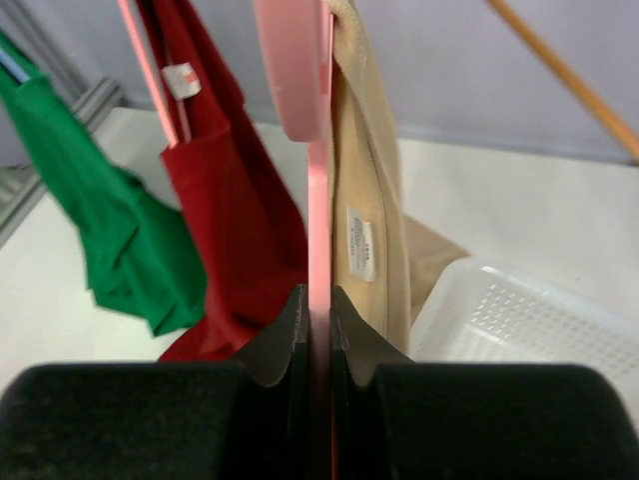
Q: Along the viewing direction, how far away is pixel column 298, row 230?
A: about 56.1 centimeters
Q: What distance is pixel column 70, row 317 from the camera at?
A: about 57.1 centimeters
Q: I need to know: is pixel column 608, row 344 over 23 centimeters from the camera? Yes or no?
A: yes
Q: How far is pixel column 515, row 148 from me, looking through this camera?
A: about 65.7 centimeters
